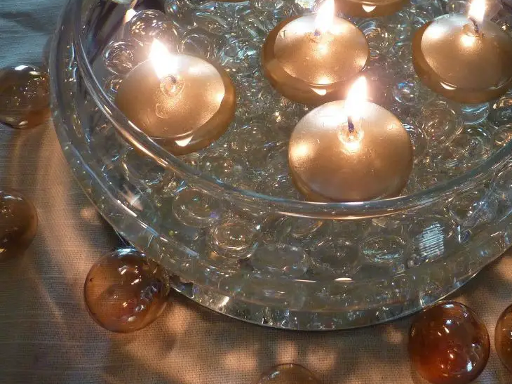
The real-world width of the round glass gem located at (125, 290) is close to 30 mm.
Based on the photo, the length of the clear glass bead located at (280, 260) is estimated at 20 mm.
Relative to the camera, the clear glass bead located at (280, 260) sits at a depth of 303 mm.
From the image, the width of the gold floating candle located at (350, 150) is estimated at 43 mm.
